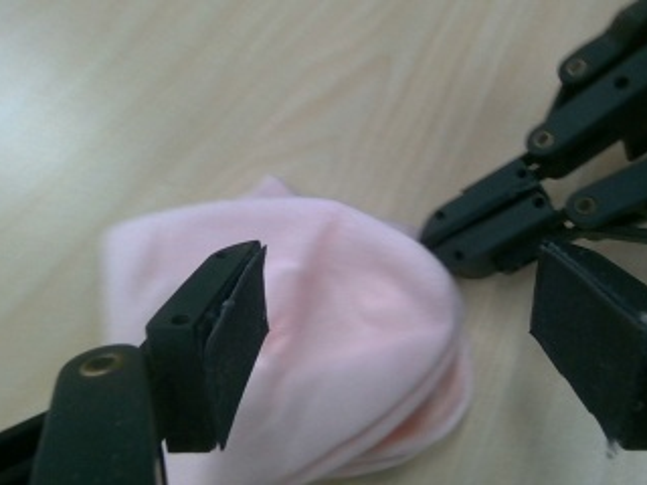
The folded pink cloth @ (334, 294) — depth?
11.3 cm

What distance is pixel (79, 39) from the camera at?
21.2 cm

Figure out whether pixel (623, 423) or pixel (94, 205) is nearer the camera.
pixel (623, 423)

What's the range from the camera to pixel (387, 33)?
21.3 cm

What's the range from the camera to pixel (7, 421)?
13.3 cm

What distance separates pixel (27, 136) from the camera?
18.4 cm

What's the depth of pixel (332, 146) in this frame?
17.8 cm

